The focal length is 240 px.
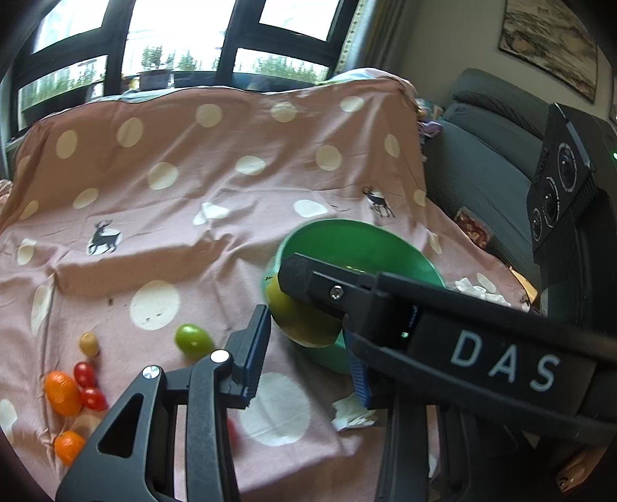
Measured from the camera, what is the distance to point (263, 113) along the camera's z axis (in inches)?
21.18

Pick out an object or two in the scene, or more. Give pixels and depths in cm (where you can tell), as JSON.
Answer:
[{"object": "small yellow fruit", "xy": [89, 345]}, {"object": "bowl", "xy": [359, 239], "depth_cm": 33.8}, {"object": "grey sofa", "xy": [482, 162], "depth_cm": 60.6}, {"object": "pink polka-dot cloth", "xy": [193, 201], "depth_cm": 40.3}]

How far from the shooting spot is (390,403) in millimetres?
63

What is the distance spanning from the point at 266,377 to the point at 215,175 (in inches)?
16.26

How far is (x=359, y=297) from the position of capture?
74mm

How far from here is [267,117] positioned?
0.540 meters

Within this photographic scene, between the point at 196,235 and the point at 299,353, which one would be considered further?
the point at 196,235

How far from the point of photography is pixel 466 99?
69.6 centimetres

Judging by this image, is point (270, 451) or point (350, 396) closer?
point (270, 451)

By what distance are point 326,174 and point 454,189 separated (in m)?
0.414

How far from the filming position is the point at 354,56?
90.2 centimetres

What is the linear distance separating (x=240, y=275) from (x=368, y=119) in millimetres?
550

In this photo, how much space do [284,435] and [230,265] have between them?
0.199 meters

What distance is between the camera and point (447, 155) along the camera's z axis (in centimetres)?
66.9

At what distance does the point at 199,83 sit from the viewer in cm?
89.5

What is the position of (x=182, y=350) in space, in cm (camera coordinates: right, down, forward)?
(-12.5, 9.6, 19.5)

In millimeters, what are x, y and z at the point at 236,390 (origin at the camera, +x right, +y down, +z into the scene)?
(-24, 46, 67)

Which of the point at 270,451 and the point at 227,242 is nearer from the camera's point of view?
the point at 270,451
